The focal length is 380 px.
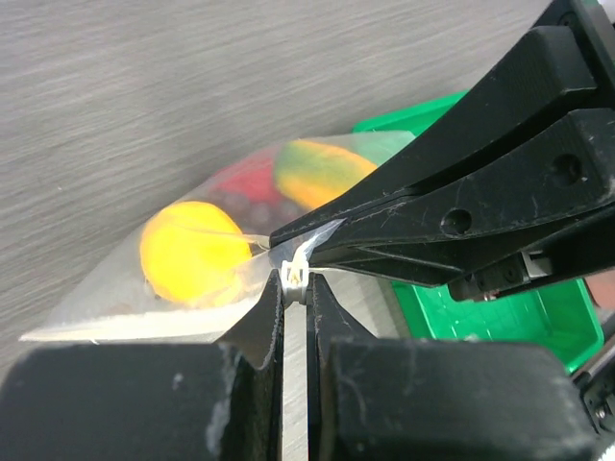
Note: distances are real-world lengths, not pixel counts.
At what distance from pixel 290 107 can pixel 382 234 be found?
0.345 m

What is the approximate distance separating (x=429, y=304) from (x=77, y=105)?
44.2cm

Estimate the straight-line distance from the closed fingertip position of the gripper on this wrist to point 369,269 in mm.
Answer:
36

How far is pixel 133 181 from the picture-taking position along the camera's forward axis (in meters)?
0.369

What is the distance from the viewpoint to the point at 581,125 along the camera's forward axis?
86 mm

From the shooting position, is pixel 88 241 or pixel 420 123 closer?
pixel 88 241

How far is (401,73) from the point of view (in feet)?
1.643

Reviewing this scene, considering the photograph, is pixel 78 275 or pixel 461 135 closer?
pixel 461 135

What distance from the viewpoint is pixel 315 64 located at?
17.99 inches

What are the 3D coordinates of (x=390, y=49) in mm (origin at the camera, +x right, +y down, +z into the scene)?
(110, -244, 500)

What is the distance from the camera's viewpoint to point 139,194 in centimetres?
36.9

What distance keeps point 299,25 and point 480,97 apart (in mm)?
410

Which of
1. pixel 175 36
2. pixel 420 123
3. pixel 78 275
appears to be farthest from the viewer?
pixel 420 123

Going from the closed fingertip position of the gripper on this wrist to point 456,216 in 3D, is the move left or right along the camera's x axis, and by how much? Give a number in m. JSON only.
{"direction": "right", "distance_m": 0.049}

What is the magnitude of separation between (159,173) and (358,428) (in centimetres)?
38.6

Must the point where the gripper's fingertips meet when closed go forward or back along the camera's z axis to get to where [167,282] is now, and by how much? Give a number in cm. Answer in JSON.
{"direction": "forward", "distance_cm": 8.3}

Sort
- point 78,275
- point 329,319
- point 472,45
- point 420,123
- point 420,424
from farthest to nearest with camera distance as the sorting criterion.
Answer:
1. point 472,45
2. point 420,123
3. point 78,275
4. point 329,319
5. point 420,424

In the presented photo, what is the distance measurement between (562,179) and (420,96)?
460mm

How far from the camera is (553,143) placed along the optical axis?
91mm

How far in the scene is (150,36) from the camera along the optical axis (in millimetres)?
391

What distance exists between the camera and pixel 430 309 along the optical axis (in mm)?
468

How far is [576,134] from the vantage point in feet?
0.284

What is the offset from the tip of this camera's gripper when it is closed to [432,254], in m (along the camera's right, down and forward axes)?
(0.053, -0.009, 0.001)

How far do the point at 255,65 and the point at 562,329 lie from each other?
1.749ft

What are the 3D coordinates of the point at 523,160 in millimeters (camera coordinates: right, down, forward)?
(57, -19, 99)

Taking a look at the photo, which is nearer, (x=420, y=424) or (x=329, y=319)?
(x=420, y=424)

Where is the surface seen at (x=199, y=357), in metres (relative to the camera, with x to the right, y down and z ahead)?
(-0.010, 0.011, 0.033)
